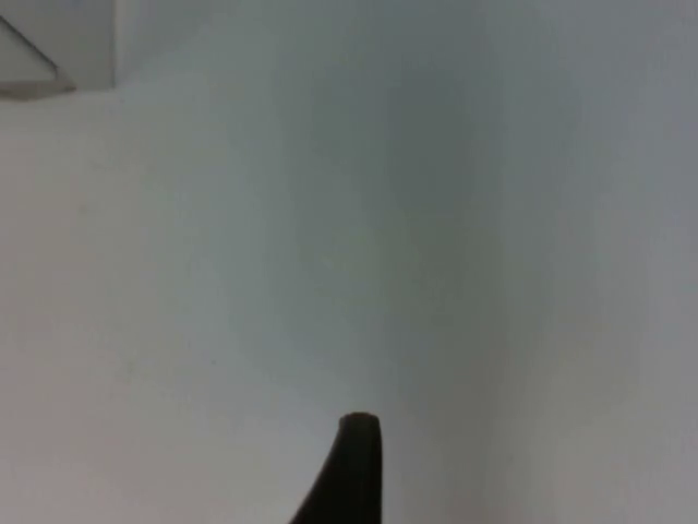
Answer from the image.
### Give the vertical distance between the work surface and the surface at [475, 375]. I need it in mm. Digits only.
0

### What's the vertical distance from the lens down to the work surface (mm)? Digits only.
318

